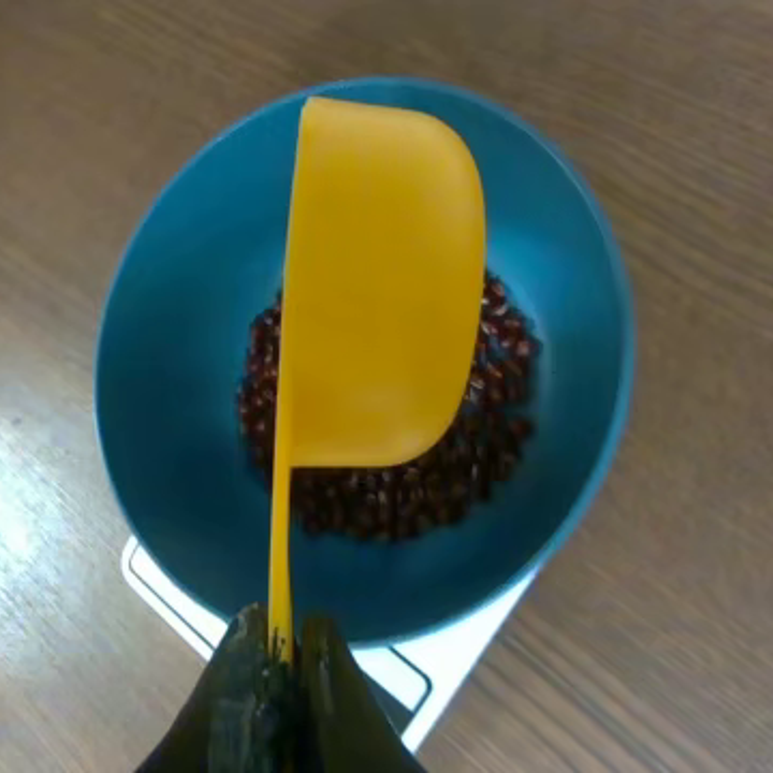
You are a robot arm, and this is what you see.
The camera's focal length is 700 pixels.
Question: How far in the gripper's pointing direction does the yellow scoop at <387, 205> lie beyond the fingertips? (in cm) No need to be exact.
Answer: 4 centimetres along the approach axis.

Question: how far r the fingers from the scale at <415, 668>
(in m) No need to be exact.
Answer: Close to 0.18 metres.

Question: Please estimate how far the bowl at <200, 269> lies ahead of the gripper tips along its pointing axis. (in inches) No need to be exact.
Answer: About 7 inches.

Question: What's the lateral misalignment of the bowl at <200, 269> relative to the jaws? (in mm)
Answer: From here, 36 millimetres to the left.

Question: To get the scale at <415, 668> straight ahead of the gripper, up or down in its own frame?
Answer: In the gripper's frame, the vertical direction toward the scale at <415, 668> is down.

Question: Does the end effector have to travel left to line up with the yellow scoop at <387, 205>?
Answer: no

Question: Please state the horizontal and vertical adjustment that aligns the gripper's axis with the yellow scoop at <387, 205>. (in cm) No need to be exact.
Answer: The gripper should go 1 centimetre to the right and 5 centimetres up.

